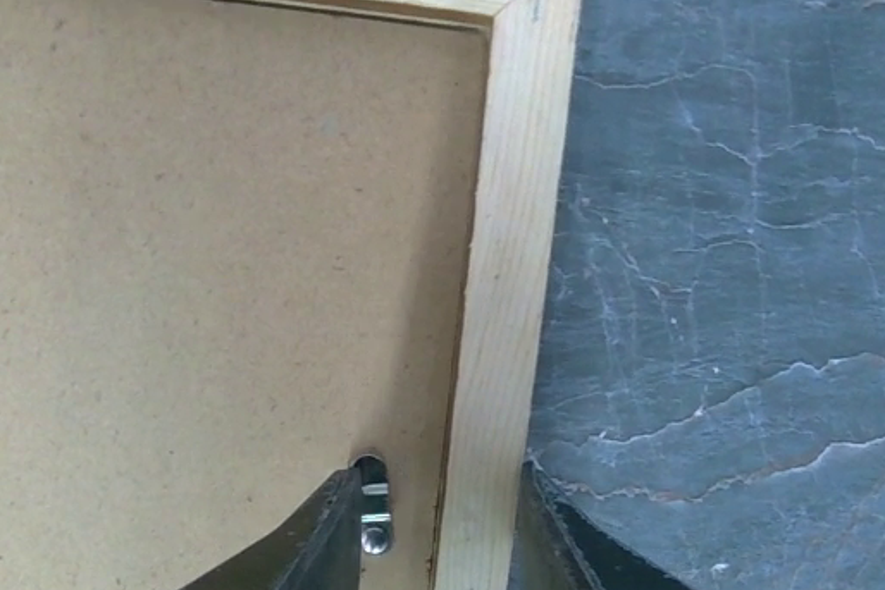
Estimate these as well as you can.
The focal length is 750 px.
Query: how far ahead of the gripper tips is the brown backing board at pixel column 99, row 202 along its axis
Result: Along the gripper's pointing direction, the brown backing board at pixel column 99, row 202 lies ahead of the fingertips by 1.6 in.
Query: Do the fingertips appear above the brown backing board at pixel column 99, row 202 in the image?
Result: No.
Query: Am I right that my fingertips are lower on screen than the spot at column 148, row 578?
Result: No.
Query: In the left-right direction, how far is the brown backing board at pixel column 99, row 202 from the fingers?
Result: The lateral move that lines the hand up with the brown backing board at pixel column 99, row 202 is 2.6 in to the left.
